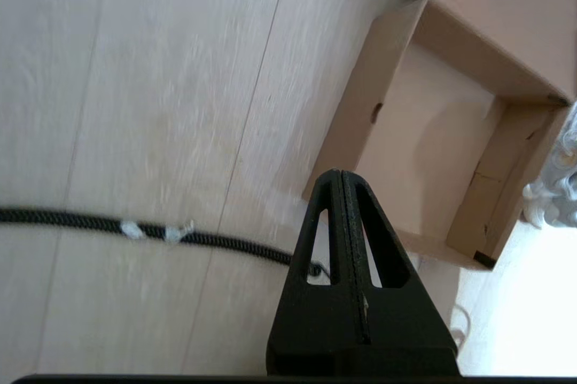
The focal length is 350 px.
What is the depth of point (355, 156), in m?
0.464
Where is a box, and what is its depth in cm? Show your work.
Position in the image: (465, 86)
Edges: (356, 63), (552, 144)
Apparent size = sqrt((552 - 356)**2 + (144 - 63)**2) = 212 px
Actual size ~ 34.1 cm
Distance = focal length * actual size / apparent size = 350 * 34.1 / 212 = 56.3 cm
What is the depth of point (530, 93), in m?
0.566
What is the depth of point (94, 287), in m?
0.519
